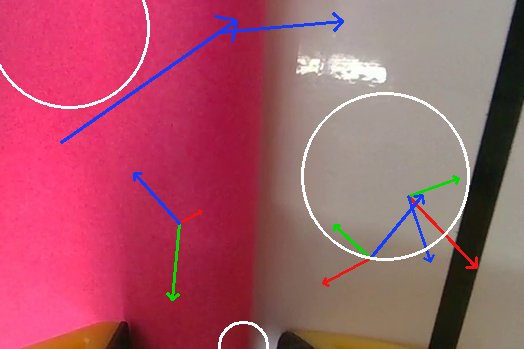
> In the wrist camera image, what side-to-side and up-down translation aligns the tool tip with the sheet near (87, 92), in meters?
Left by 0.022 m, then up by 0.048 m
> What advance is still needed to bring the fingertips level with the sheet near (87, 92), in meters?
0.011 m
